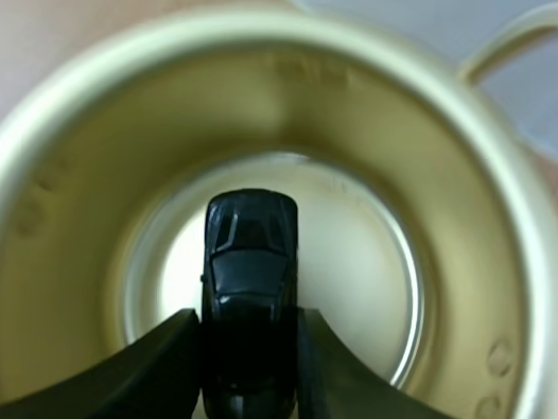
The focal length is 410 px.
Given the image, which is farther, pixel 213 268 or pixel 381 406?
pixel 213 268

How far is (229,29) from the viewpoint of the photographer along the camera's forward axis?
0.114m

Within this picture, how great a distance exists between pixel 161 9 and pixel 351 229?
0.480ft

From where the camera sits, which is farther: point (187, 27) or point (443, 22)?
point (443, 22)

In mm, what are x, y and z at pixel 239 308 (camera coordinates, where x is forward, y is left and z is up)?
(107, 10, -26)

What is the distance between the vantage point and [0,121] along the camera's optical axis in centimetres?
19.9

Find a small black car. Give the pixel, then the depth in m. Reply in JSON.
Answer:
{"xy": [248, 299], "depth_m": 0.107}

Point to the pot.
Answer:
(484, 275)

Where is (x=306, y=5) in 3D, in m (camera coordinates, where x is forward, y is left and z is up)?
(0.202, -0.013, 0.100)

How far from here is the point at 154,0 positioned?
21.0 centimetres

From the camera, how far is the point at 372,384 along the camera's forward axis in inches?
2.79

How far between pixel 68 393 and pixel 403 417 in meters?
0.054

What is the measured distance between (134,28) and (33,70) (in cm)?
5.3

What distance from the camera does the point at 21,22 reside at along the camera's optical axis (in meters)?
0.212

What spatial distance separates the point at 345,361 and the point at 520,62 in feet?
0.539

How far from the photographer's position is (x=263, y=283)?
0.354 ft

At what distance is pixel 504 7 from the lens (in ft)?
0.618

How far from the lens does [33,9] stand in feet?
0.702

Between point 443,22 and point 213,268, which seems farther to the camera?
point 443,22
